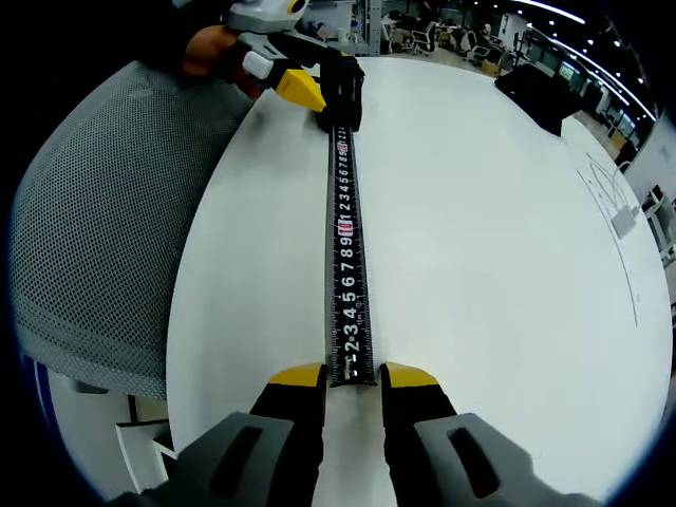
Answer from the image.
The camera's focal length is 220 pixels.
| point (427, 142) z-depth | 218 mm. |
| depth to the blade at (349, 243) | 151 mm. |
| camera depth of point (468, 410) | 108 mm. |
